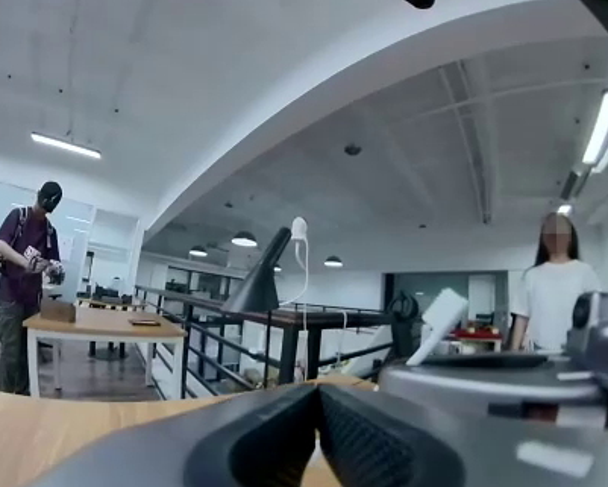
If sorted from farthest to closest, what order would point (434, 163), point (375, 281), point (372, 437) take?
point (375, 281) → point (434, 163) → point (372, 437)

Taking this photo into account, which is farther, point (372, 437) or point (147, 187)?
point (147, 187)

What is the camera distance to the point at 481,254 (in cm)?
437.8

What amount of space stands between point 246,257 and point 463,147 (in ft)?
15.981

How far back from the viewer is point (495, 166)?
295.6 cm

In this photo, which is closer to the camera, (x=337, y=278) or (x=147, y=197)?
(x=147, y=197)

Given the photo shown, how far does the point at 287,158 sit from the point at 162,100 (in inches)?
78.70

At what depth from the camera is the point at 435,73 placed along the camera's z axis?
1942 mm

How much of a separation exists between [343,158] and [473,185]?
98.58 inches

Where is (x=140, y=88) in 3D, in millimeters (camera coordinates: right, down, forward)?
(-2131, -2078, 2396)

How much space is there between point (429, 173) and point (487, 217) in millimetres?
2317

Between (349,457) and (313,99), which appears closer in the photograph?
(349,457)

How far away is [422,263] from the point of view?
485.7 cm

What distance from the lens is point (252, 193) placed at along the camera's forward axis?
4.648m

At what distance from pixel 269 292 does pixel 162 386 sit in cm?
211.7

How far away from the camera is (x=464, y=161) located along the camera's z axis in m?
3.111

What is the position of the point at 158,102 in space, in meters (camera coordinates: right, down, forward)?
(-1.979, -1.972, 2.643)

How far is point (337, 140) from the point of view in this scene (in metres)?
3.177

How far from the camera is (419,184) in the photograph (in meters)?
3.915

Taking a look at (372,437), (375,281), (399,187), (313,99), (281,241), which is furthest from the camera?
(375,281)

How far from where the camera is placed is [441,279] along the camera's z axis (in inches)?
184.04

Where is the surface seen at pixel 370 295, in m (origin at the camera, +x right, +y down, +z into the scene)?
(1.544, 1.179, 5.040)

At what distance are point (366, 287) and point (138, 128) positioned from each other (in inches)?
212.82
